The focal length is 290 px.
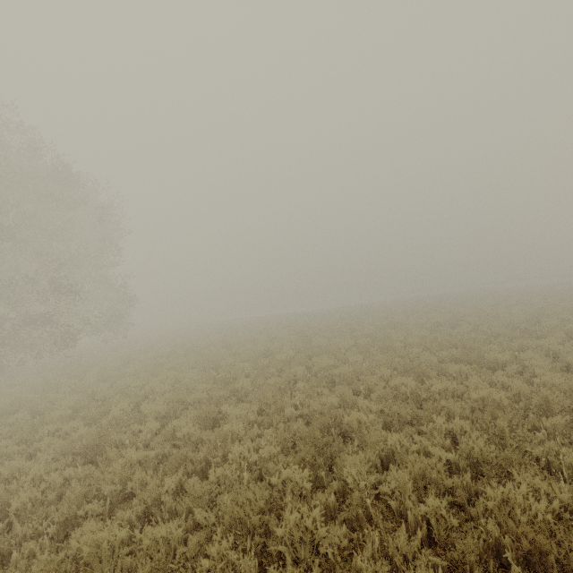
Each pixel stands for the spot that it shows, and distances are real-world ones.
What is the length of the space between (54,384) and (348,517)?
15.1 m

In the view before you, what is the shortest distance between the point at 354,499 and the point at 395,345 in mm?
10248

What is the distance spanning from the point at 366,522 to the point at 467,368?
6172 millimetres

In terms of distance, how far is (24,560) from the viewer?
3.51m

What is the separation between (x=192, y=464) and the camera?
600 cm

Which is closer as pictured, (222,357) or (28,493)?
(28,493)

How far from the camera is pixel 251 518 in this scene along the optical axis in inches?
154

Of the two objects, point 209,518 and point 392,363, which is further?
point 392,363

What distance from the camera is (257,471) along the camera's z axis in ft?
17.0

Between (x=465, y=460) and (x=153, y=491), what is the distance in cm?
529

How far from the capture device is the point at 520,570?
296 cm

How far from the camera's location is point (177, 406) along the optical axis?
8367mm

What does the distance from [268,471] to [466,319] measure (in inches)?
718

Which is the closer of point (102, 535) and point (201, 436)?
point (102, 535)

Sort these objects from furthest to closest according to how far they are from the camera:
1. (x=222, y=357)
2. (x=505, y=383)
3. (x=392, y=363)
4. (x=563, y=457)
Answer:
1. (x=222, y=357)
2. (x=392, y=363)
3. (x=505, y=383)
4. (x=563, y=457)

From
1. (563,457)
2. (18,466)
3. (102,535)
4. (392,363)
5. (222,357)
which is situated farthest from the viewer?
(222,357)

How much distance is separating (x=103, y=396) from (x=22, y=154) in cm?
1802

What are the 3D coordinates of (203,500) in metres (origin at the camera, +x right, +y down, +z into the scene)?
(-1.34, 3.48, 4.64)

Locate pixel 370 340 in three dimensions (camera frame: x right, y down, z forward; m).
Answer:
(4.46, 2.89, 15.27)

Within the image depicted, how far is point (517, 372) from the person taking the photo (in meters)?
8.49

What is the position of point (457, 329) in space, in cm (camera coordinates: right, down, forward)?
(883, 224, 1475)

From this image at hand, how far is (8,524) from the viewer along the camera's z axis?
4891 millimetres
